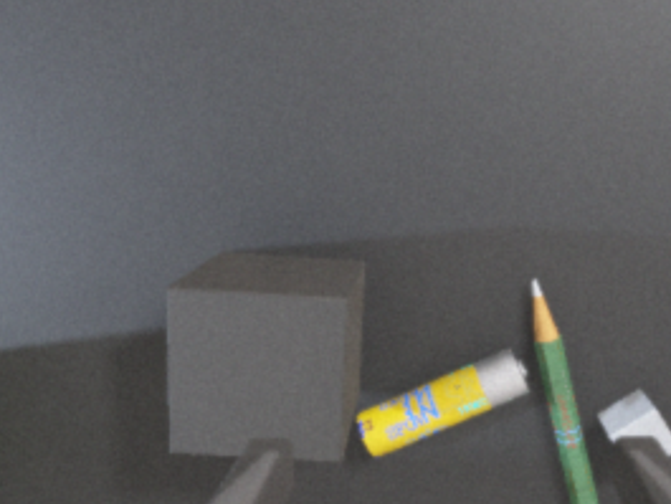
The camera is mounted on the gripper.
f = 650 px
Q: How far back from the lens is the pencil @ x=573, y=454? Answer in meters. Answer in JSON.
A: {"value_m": 0.247}
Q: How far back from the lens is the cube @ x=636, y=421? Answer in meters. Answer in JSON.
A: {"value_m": 0.230}
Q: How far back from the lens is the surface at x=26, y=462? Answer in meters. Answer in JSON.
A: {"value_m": 0.290}
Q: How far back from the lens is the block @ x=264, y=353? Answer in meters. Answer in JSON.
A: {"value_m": 0.207}
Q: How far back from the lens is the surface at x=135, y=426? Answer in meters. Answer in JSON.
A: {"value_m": 0.280}
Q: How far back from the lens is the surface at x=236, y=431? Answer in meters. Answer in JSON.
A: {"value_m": 0.214}
